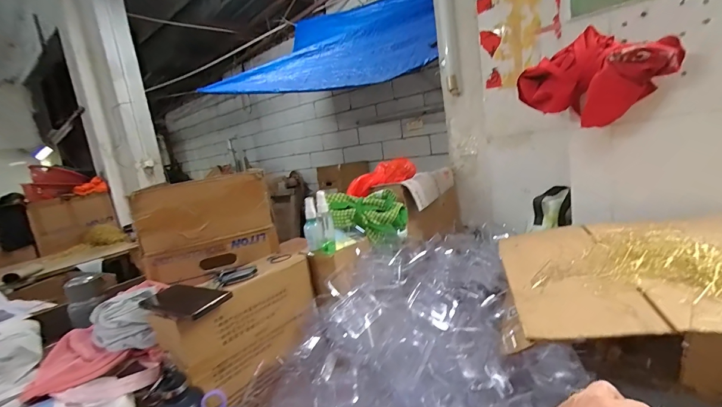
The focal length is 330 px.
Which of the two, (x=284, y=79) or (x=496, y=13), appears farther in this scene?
(x=284, y=79)

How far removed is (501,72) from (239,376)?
106.2 centimetres

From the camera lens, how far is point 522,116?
100.8cm

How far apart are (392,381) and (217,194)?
601mm

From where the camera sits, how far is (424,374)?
0.556 m

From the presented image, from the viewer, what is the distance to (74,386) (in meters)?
0.570

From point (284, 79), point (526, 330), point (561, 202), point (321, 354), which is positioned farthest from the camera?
point (284, 79)

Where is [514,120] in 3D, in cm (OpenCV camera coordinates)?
(47.7, -25.8, 103.1)

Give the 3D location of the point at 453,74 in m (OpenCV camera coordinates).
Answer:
(0.305, -0.425, 1.092)

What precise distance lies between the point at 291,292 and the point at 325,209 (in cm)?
19.3

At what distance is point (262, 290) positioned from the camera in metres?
0.653

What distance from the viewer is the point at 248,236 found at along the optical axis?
34.95 inches

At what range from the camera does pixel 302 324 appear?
28.77 inches

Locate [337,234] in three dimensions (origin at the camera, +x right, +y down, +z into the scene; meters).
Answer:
(-0.060, 0.079, 0.849)

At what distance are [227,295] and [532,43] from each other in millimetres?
1033

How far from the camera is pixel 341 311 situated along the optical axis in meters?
0.642

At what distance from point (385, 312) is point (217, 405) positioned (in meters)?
0.320

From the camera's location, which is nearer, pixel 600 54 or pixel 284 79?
pixel 600 54

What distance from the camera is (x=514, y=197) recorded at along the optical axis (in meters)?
1.050

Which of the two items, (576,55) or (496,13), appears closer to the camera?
(576,55)

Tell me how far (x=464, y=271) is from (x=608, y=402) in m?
0.486

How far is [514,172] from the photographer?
1.048 m

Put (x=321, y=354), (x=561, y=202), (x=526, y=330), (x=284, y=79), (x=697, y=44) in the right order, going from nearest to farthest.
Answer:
(x=526, y=330) → (x=321, y=354) → (x=697, y=44) → (x=561, y=202) → (x=284, y=79)
